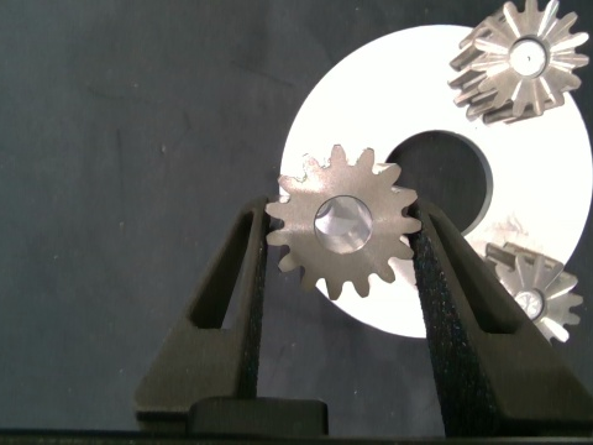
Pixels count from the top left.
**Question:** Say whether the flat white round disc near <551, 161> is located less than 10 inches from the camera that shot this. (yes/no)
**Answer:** Yes

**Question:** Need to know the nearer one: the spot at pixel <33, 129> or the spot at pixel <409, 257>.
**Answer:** spot at pixel <409, 257>

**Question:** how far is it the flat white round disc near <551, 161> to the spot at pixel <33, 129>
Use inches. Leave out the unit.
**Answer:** 9.4

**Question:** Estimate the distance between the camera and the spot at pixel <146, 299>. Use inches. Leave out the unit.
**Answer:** 7.7

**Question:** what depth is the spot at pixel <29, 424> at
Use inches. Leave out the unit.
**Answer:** 8.2

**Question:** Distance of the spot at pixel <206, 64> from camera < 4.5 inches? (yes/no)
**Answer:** No

